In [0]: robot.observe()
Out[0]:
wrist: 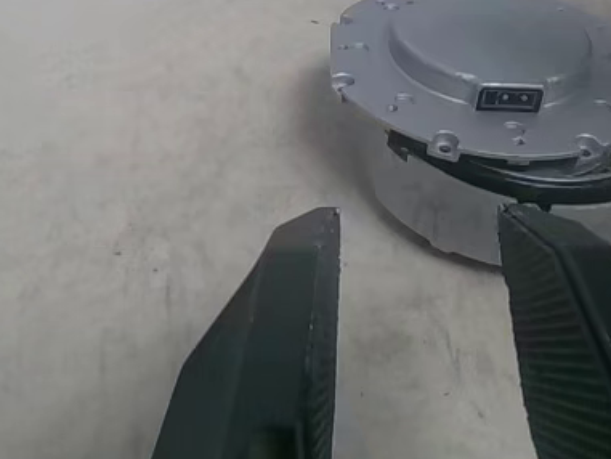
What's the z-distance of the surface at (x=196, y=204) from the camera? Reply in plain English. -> It's roughly 17.5 cm from the lens.
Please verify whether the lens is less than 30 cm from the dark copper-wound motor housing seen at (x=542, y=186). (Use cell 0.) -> Yes
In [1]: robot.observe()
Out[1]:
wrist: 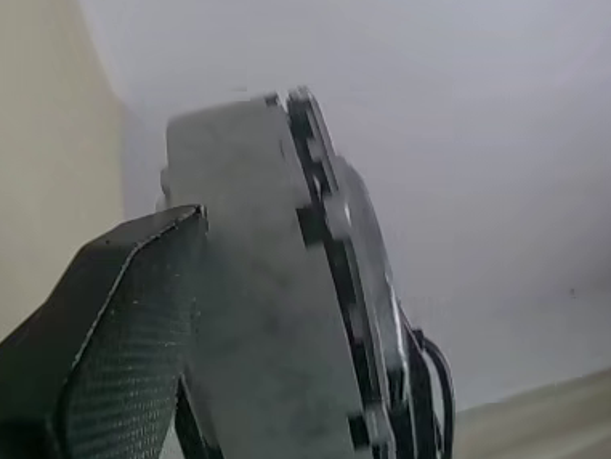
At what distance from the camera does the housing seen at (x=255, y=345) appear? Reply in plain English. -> Its depth is about 10.8 cm.
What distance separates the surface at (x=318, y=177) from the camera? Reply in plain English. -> 11.0 cm, roughly.
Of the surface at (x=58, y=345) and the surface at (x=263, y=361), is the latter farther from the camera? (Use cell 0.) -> No
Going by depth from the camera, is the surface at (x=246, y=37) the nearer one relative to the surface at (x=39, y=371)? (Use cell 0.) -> No
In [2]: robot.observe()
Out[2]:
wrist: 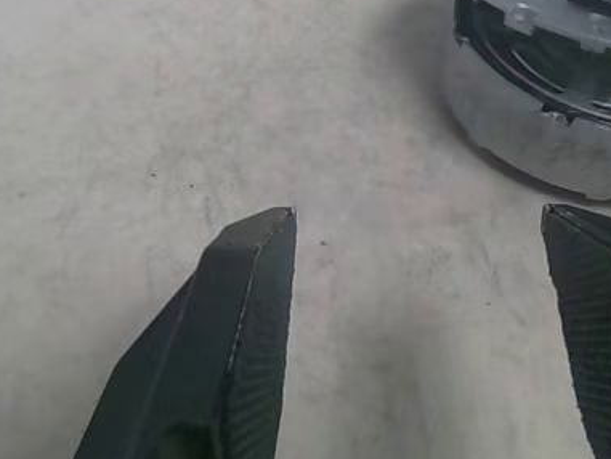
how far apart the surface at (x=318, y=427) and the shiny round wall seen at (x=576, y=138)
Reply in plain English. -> I'd say 8.8 cm.
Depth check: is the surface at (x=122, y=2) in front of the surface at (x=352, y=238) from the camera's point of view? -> No
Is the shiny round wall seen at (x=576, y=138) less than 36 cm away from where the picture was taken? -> Yes
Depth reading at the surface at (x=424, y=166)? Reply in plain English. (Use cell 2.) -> Approximately 17.0 cm.
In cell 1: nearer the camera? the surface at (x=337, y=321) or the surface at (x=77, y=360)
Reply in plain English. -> The closer one is the surface at (x=77, y=360).
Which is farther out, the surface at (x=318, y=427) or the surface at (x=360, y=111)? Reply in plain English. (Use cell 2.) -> The surface at (x=360, y=111) is the farther one.
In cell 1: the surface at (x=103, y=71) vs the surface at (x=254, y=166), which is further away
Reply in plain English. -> I think the surface at (x=103, y=71).
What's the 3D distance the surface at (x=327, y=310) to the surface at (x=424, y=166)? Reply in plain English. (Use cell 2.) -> I'd say 5.2 cm.
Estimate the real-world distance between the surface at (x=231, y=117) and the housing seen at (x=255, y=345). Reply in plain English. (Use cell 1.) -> ~4.4 cm
